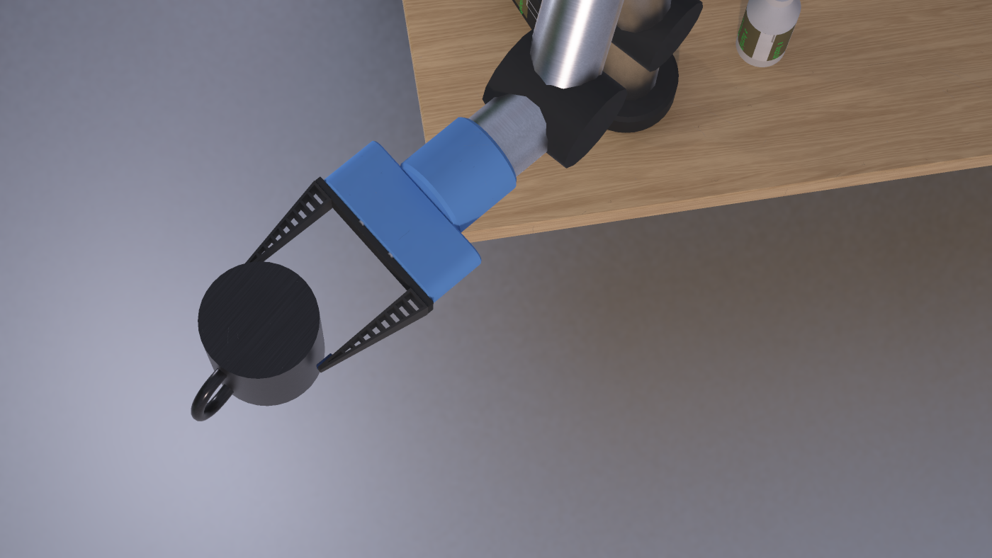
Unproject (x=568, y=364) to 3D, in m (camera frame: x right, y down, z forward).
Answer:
(0.098, 0.115, 2.501)

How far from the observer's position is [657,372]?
98.41 inches

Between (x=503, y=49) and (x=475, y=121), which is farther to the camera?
(x=503, y=49)

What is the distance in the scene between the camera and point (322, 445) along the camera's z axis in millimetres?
2462

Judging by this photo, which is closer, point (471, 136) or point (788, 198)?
point (471, 136)

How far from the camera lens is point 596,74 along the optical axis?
1432mm

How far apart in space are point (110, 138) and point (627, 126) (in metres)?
1.020

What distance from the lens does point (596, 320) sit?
8.270ft

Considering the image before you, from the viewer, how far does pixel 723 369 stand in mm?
2502

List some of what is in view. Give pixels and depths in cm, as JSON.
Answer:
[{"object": "mug", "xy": [258, 337], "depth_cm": 135.2}]

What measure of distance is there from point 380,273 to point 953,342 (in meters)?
0.786

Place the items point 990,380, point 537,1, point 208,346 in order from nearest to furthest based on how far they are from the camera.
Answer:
point 208,346
point 537,1
point 990,380

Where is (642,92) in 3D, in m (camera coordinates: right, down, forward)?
(0.143, -0.182, 1.805)

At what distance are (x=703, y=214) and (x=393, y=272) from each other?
1210mm

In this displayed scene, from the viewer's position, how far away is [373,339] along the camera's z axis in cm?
139.7

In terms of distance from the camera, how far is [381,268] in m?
2.539

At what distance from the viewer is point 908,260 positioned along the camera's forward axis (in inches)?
100.57

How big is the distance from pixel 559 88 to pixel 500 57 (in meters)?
0.447
